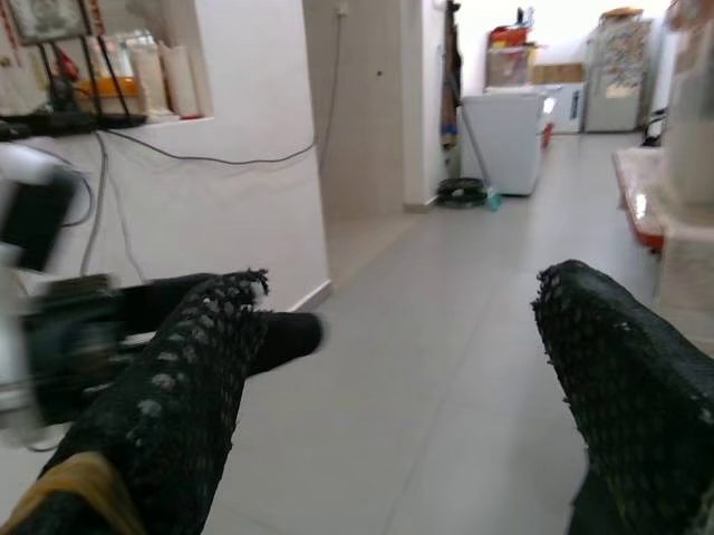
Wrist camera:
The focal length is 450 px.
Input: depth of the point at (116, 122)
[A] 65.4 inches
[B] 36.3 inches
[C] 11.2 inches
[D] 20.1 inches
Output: B
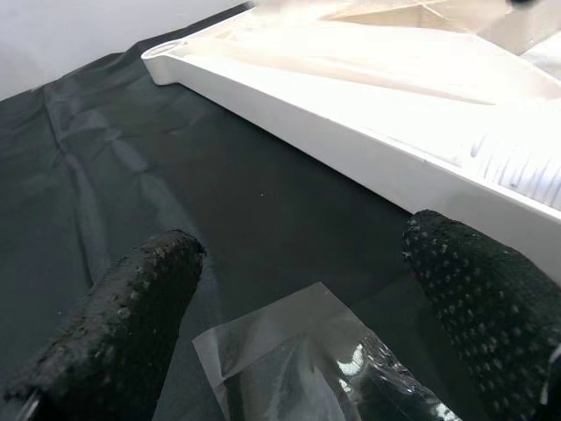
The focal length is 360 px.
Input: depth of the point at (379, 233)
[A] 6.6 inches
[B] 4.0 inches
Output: A
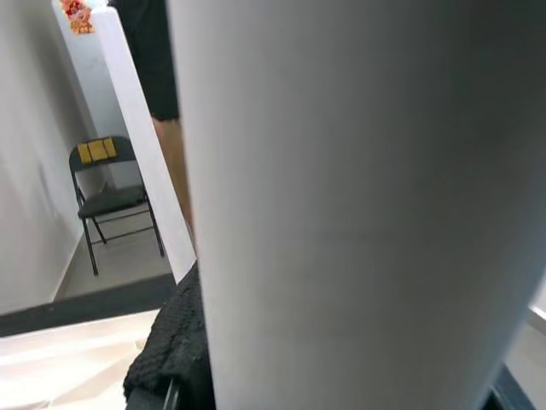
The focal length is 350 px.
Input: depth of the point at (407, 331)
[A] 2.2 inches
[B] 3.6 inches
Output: A
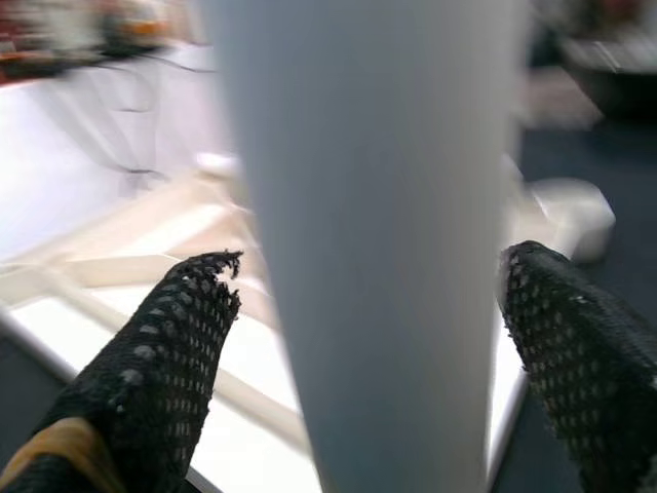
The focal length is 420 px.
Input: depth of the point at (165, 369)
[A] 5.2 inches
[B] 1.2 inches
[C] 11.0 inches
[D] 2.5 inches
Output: D
